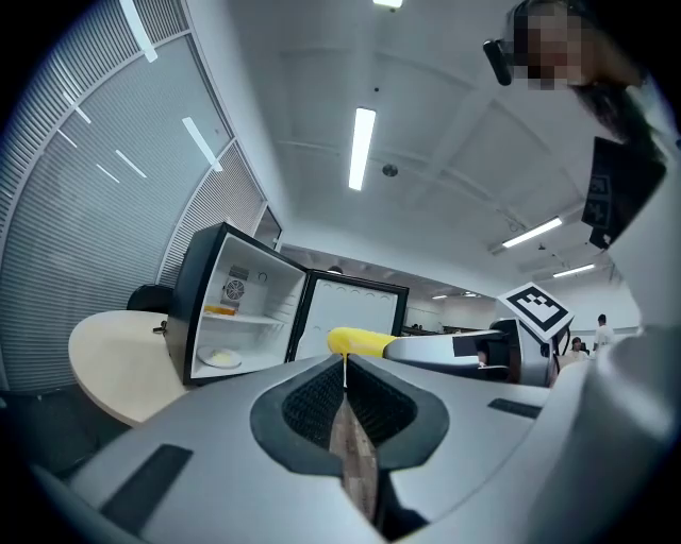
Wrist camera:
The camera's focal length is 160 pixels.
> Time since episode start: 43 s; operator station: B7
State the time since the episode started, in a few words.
43 s
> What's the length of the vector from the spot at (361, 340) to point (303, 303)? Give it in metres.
About 0.51 m
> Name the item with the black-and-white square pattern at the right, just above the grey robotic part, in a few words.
A fiducial marker tag
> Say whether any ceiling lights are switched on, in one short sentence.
Yes, several ceiling lights are on.
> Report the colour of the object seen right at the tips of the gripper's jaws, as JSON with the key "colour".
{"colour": "yellow"}
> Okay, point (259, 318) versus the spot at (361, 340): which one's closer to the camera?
The spot at (361, 340)
